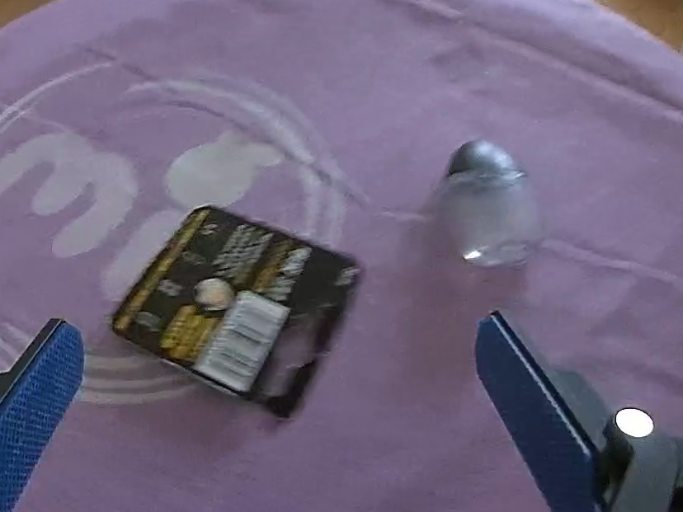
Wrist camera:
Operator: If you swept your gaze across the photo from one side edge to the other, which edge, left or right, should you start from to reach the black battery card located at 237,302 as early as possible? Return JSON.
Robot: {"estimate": "left"}
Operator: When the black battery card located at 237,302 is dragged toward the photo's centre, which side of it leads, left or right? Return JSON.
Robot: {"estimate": "right"}
